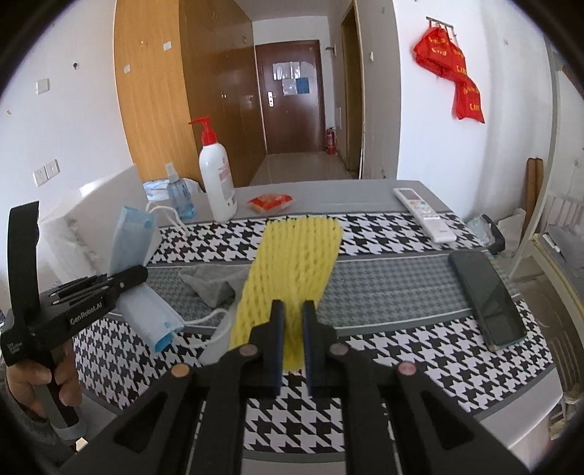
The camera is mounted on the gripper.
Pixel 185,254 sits 34 centimetres from the camera.
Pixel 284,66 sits 270 centimetres from the camera.
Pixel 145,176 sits 138 centimetres from the camera.
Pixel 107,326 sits 22 centimetres from the camera.
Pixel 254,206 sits 43 centimetres from the camera.
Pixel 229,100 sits 178 centimetres from the camera.
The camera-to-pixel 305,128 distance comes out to 337 centimetres.
